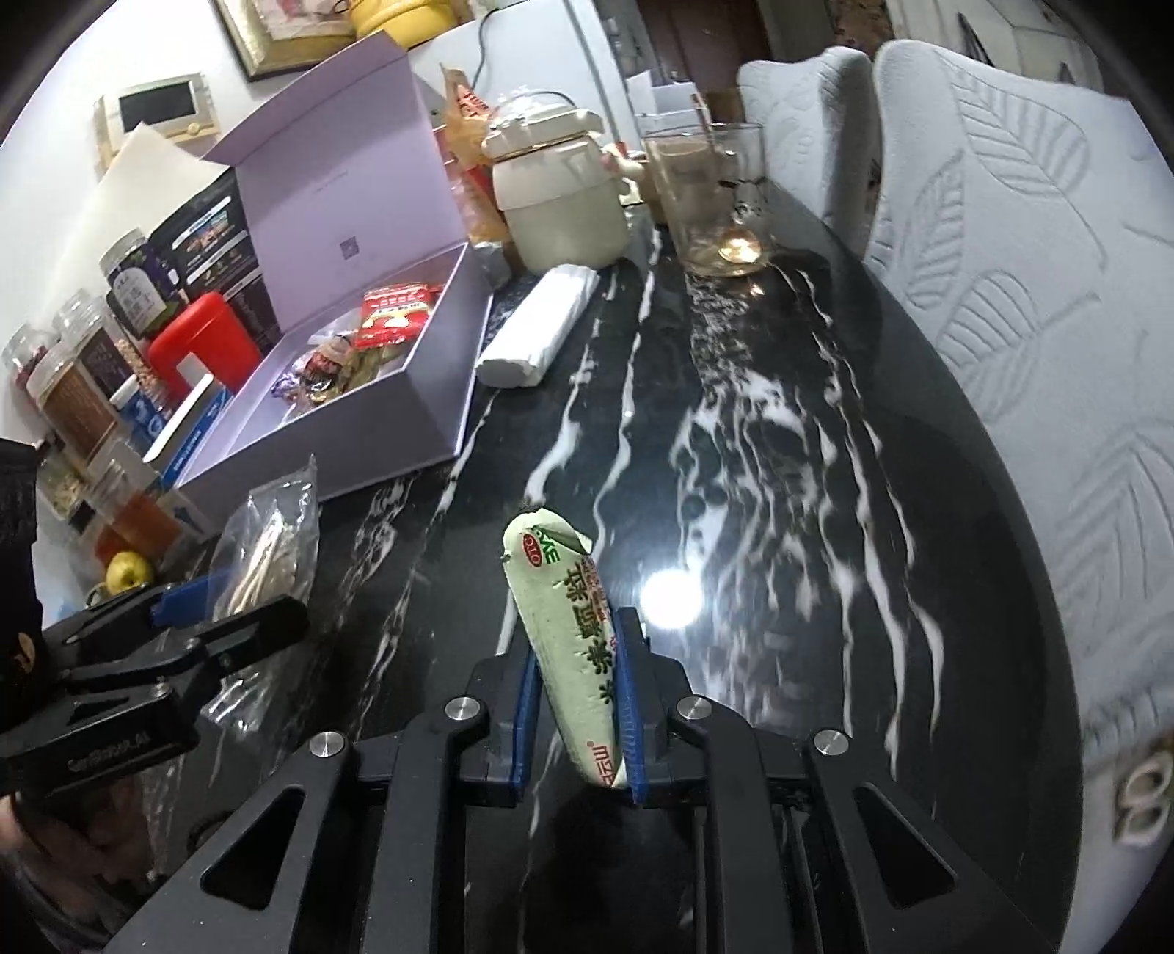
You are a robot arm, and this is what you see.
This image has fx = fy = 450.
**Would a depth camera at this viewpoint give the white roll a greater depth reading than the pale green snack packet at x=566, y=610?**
Yes.

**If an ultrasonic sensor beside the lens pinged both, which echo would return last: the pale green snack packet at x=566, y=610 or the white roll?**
The white roll.

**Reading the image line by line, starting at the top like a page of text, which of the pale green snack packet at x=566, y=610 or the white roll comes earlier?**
The white roll.

